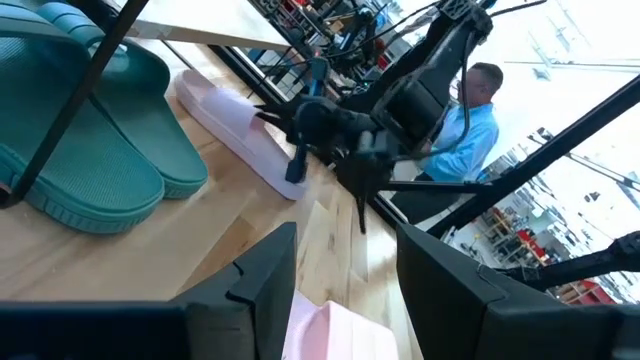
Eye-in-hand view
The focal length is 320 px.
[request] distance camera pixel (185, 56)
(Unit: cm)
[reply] 52.8 cm
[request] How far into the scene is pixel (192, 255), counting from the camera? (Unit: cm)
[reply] 26.3 cm
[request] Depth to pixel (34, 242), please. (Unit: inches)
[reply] 7.2 in
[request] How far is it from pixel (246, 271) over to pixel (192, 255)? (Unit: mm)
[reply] 217 mm
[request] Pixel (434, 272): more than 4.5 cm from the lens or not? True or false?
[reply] true
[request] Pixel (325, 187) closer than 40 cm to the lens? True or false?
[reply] false
